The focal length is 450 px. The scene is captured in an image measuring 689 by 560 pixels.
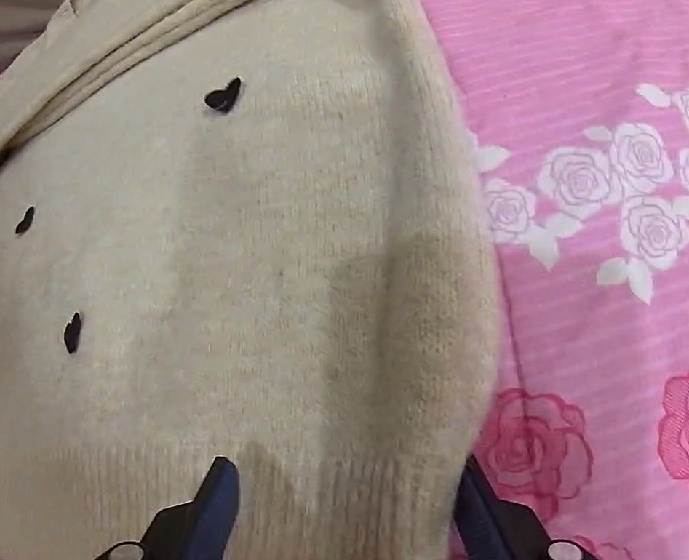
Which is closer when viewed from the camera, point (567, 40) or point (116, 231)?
point (567, 40)

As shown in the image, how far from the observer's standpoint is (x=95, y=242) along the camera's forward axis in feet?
0.633

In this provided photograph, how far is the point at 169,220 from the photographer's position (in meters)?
0.175

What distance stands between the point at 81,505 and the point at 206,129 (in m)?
0.170

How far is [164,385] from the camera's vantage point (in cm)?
14.8

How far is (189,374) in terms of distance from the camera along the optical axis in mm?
145

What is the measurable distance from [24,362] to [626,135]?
0.285 meters

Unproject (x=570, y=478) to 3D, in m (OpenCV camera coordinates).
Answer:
(0.062, 0.051, 0.102)

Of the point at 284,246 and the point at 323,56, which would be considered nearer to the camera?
the point at 284,246

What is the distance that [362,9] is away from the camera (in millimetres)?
177

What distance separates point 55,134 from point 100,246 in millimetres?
150

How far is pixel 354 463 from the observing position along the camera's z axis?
0.363 feet

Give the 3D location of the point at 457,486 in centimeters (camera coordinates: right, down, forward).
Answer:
(2.7, 4.9, 9.8)

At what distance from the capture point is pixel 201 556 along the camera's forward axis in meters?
0.075

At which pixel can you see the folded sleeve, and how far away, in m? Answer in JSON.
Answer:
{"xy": [195, 12], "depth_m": 0.236}

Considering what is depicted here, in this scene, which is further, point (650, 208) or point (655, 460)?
point (650, 208)

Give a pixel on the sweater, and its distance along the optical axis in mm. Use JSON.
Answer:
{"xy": [209, 274], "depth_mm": 156}

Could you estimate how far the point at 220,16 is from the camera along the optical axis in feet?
0.751

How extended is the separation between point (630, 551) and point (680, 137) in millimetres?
136
